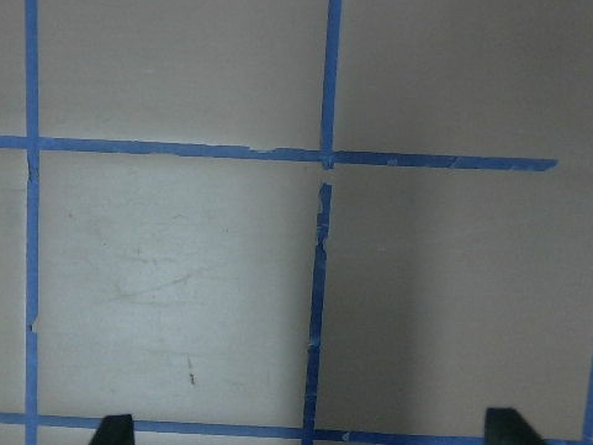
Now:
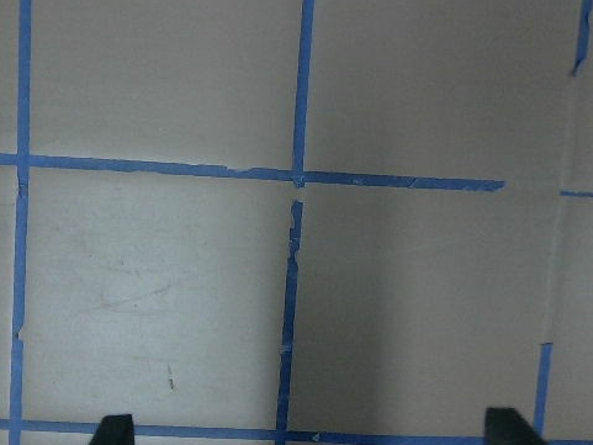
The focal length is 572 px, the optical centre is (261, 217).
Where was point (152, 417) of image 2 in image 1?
[171, 413]
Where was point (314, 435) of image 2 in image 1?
[344, 434]
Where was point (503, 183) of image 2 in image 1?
[555, 161]
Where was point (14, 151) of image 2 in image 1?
[23, 133]
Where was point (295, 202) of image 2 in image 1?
[323, 185]
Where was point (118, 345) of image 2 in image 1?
[136, 338]
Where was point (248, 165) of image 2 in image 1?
[272, 146]
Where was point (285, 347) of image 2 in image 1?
[312, 340]
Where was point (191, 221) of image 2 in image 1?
[211, 206]
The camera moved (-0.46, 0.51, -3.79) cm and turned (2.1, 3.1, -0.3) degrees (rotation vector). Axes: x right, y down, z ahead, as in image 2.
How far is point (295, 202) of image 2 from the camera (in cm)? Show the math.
In image 1: (323, 185)
Lens distortion: small
With the camera's turn undone = (323, 185) rotated by (-2.1, -3.1, 0.3) degrees = (292, 206)
Shift in y = 206 - 202 = 4 px, too small to triangulate
Depth by eye: about 50.6 cm
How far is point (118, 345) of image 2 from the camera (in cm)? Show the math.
In image 1: (136, 338)
Lens distortion: small
With the camera's turn undone = (136, 338) rotated by (-2.1, -3.1, 0.3) degrees = (101, 361)
Shift in x = 101 - 118 = -17 px
Pixels from centre = 101 - 261 = -160 px
Depth = (focal length * move right - pixels from centre * move ahead) / shift = (572 * (-0.46) - (-160) * (-3.79)) / (-17) = (-263.12 - 606.4) / (-17) = -869.52 / (-17) = 51.1 cm
